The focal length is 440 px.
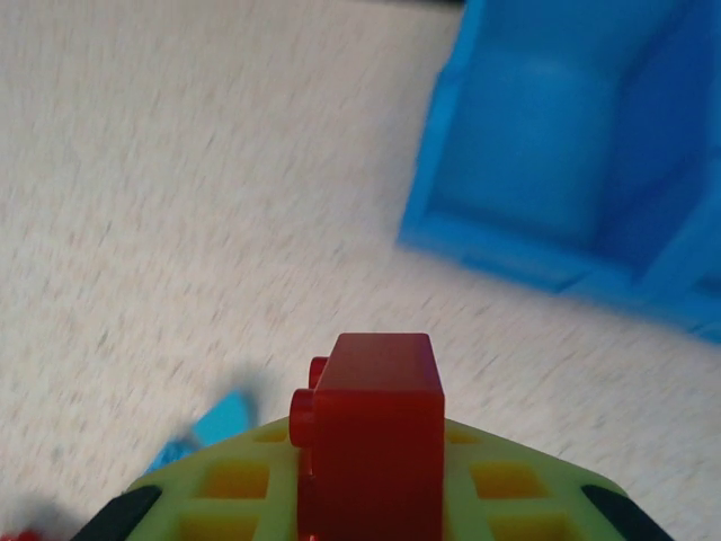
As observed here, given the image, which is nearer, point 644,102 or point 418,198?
point 418,198

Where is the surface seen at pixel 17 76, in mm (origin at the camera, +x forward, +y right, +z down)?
(365, -288, -166)

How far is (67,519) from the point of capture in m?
0.255

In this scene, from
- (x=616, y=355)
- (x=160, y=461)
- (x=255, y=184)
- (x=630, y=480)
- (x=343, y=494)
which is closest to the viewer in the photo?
(x=343, y=494)

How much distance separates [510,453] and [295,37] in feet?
1.320

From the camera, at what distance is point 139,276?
0.307 meters

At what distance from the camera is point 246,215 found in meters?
0.325

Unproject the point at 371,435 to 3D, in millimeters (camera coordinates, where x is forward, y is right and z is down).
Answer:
(63, 1, 23)

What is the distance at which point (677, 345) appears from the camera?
0.298 m

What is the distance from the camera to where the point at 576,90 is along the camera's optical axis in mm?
368

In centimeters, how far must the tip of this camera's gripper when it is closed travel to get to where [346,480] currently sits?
3.0

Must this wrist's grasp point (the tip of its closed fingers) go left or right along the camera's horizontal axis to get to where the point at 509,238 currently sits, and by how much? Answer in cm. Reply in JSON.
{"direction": "right", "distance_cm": 8.6}

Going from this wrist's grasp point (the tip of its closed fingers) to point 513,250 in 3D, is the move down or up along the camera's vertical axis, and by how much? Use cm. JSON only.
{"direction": "up", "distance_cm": 4.9}

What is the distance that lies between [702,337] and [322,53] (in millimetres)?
356

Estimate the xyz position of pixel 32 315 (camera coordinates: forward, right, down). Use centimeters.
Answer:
(29.6, -22.4, 2.7)

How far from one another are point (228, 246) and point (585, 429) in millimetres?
269

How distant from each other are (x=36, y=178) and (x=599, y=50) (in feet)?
1.498

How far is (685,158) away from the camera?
234mm

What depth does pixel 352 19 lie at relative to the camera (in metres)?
0.394

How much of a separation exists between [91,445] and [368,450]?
0.277m

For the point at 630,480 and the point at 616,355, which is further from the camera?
the point at 616,355

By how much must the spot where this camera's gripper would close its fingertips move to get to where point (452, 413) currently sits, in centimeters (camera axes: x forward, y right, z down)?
(18.7, 5.6, 5.3)

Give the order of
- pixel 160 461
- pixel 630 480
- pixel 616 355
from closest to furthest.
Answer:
pixel 160 461 → pixel 630 480 → pixel 616 355

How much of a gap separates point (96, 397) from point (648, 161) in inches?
14.91

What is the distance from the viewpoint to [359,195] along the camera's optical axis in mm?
333

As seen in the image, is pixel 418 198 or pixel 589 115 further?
pixel 589 115

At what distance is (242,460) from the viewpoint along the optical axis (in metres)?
0.070
